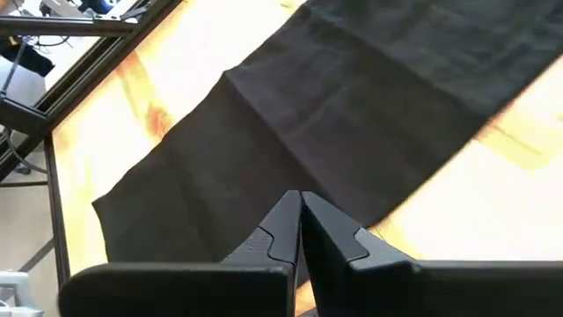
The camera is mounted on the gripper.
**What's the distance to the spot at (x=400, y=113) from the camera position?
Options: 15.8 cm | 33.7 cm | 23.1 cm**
23.1 cm

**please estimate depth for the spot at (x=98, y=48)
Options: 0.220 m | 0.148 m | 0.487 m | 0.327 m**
0.487 m

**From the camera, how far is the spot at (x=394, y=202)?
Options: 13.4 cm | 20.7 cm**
20.7 cm

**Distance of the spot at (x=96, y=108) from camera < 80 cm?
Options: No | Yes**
Yes

